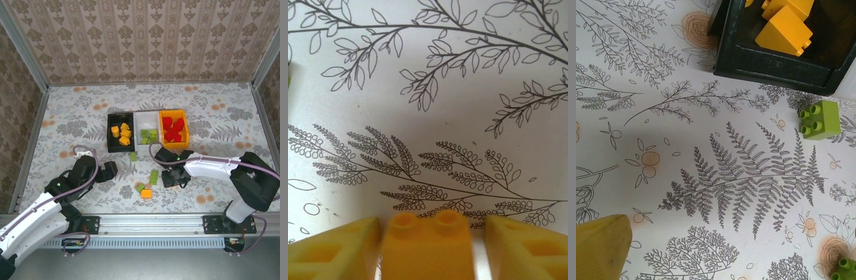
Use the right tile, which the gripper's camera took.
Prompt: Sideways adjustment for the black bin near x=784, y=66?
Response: 36 mm to the right.

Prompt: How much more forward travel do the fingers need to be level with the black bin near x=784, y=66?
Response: 130 mm.

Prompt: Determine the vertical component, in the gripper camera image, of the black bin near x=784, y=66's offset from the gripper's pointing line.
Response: 44 mm up.

